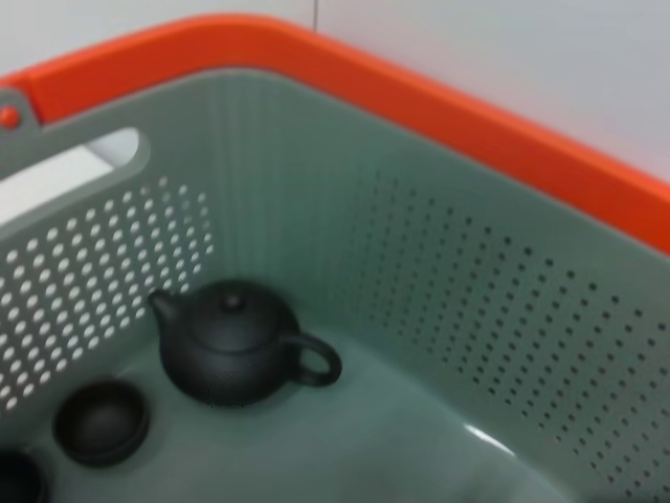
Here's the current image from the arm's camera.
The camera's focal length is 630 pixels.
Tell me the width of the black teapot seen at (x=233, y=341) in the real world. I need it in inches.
3.3
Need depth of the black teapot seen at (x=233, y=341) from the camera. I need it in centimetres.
34.8
